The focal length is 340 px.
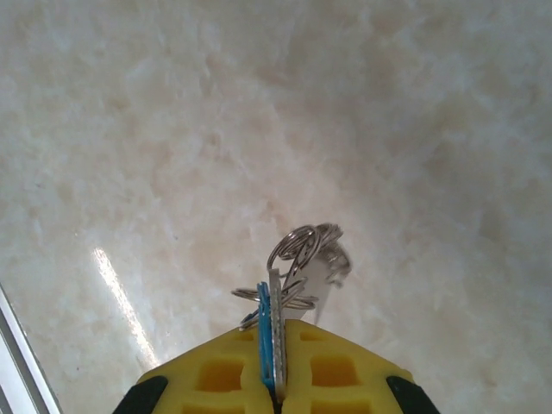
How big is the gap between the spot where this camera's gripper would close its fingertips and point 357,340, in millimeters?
264

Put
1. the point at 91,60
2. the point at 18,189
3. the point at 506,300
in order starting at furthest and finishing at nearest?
the point at 91,60, the point at 18,189, the point at 506,300

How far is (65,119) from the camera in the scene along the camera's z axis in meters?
0.37

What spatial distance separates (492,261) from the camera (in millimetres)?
340

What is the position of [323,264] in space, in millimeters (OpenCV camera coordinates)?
(47, 54, 342)

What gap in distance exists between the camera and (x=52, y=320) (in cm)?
33.5

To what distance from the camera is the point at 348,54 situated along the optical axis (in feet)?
1.26

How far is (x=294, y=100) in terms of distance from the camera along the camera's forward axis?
0.37m

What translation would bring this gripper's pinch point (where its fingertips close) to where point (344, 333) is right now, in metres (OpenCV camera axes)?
(0.066, 0.084, 0.236)

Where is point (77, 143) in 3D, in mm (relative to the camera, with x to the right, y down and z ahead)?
(-218, -73, 368)

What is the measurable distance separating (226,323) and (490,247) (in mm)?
277

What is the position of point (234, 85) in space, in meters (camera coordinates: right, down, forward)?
(-0.047, -0.140, 0.379)

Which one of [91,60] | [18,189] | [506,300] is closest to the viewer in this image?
[506,300]

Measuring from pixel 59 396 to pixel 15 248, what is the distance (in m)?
0.15

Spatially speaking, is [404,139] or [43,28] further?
[43,28]

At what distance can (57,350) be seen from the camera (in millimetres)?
330

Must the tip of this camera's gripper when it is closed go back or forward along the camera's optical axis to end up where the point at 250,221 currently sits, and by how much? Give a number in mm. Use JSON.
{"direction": "forward", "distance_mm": 257}

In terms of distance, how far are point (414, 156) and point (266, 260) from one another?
0.628 ft

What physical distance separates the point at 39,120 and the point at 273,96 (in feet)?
0.86

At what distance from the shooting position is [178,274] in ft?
1.12

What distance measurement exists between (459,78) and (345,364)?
0.40 m

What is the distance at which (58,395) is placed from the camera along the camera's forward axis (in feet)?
1.06

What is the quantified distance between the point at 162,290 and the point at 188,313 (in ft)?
0.12

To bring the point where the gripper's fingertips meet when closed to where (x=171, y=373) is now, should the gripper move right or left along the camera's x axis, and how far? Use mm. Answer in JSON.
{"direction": "left", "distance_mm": 21}

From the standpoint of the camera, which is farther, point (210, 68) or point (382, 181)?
point (210, 68)

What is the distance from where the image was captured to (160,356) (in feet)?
1.07
